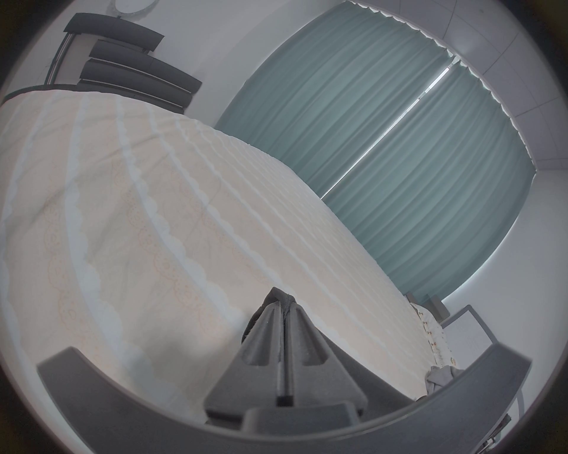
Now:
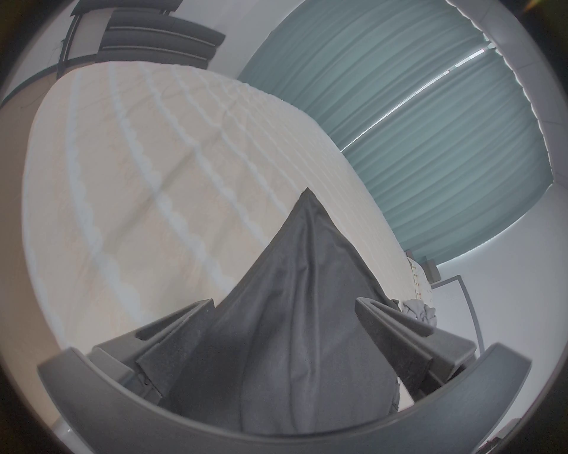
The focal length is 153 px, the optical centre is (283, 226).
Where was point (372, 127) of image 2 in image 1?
[352, 168]
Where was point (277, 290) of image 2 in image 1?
out of view
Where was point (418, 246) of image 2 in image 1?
[419, 286]
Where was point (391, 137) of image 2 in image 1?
[373, 175]
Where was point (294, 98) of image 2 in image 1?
[269, 146]
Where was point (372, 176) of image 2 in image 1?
[359, 220]
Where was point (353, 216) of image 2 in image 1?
[356, 298]
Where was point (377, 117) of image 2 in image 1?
[356, 157]
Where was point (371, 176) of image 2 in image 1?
[358, 221]
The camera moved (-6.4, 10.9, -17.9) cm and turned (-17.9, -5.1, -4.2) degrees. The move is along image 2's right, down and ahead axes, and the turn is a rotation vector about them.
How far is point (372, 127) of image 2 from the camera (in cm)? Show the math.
Match in image 1: (352, 168)
Lens distortion: too large to triangulate
Estimated depth ≈ 114.3 cm
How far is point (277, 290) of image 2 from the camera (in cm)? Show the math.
Match in image 1: out of view, so can't triangulate
Estimated depth ≈ 17.0 cm
